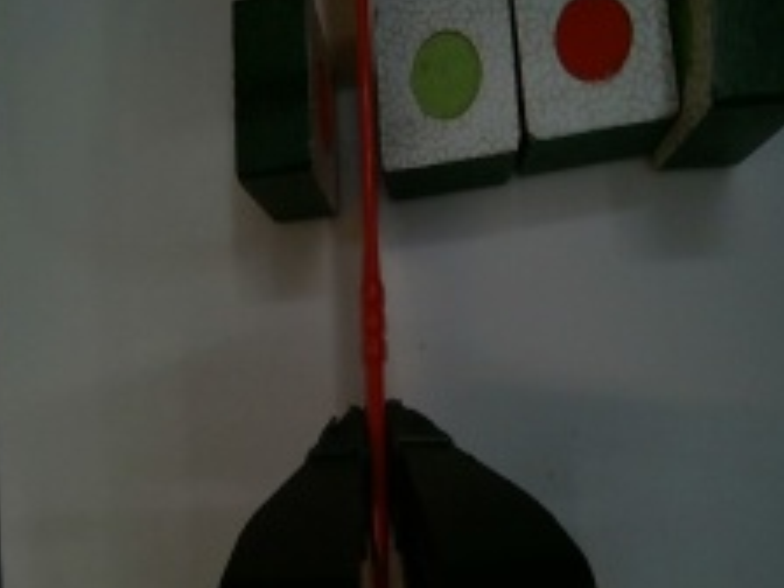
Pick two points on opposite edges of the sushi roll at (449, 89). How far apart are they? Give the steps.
Real size ~ 3.4 cm
Opposite edges: (380, 95), (516, 85)
Size in the image = sqrt((516 - 380)**2 + (95 - 85)**2) = 136 px
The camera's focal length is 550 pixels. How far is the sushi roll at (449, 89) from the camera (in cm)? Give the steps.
Depth = focal length * real size / size in the image = 550 * 3.4 / 136 = 13.8 cm
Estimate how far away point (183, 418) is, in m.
0.176
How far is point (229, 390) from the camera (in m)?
0.173
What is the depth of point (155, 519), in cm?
17.6
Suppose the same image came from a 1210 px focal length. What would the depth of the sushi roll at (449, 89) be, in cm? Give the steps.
Depth = focal length * real size / size in the image = 1210 * 3.4 / 136 = 30.2 cm
